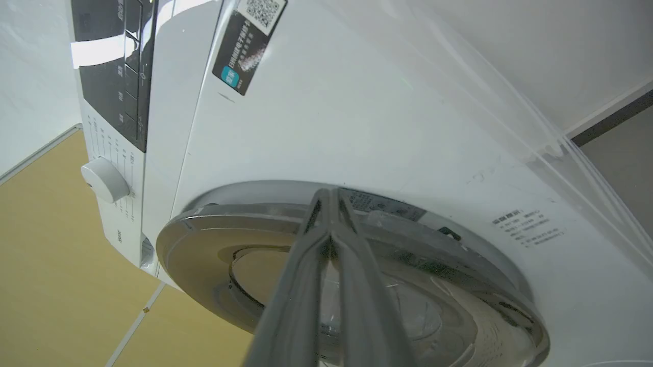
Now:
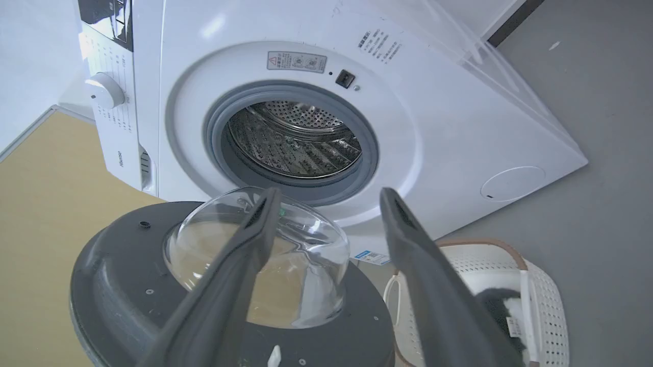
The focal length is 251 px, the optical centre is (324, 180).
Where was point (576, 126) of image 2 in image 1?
out of view
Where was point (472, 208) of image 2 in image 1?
out of view
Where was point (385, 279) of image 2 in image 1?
out of view
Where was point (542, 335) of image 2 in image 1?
out of view
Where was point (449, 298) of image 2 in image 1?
on the gripper
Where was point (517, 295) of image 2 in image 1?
out of view
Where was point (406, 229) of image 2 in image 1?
on the gripper
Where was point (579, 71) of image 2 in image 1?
out of view
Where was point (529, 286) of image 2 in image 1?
out of view
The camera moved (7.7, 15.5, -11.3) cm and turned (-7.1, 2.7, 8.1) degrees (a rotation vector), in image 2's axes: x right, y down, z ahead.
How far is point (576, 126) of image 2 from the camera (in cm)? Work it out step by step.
Match in image 1: out of view, so can't triangulate
Depth by eye ≈ 49.3 cm
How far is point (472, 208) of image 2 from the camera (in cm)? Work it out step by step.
Match in image 1: out of view, so can't triangulate
Depth by eye ≈ 55.6 cm
